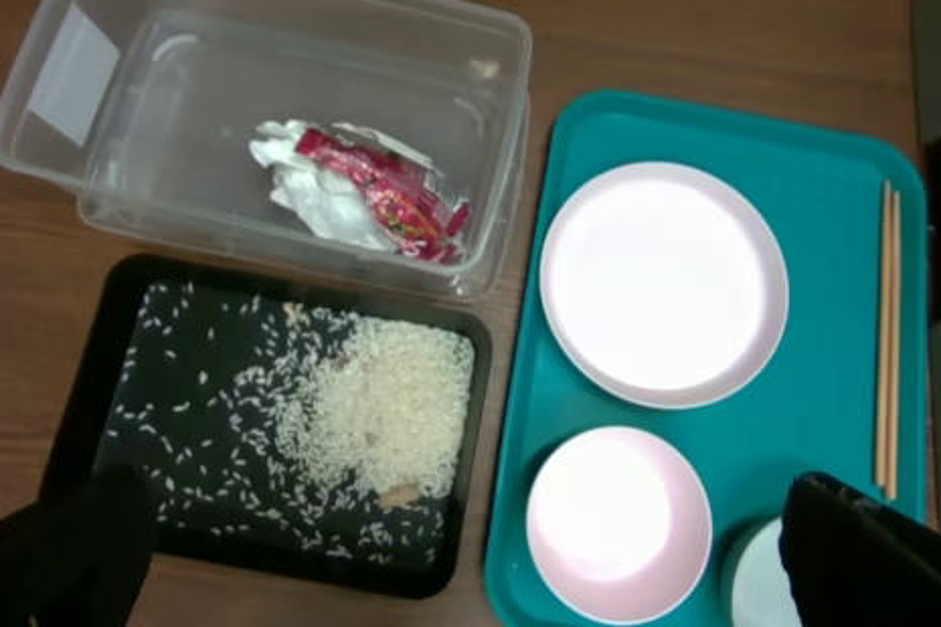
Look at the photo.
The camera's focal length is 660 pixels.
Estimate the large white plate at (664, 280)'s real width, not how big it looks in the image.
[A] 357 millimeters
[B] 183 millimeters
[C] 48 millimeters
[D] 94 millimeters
B
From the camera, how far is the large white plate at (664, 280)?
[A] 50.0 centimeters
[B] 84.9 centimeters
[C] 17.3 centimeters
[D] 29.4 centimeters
A
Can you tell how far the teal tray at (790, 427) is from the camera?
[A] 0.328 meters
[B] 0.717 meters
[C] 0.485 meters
C
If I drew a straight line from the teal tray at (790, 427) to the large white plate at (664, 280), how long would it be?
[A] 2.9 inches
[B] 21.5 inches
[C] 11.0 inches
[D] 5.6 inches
D
